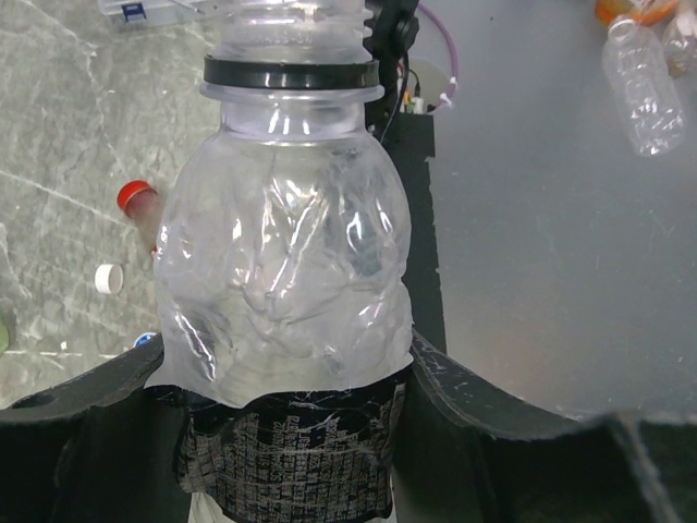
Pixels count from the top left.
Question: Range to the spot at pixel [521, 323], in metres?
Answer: I'd estimate 0.489 m.

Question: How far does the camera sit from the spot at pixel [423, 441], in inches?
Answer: The camera is 3.4 in from the spot at pixel [423, 441].

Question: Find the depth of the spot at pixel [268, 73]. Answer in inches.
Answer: About 2.9 in.

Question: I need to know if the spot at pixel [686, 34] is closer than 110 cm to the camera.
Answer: yes

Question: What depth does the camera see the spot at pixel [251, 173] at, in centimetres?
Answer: I'd estimate 7.9 cm.

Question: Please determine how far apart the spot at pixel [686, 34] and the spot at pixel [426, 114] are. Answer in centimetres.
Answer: About 36.5 cm.

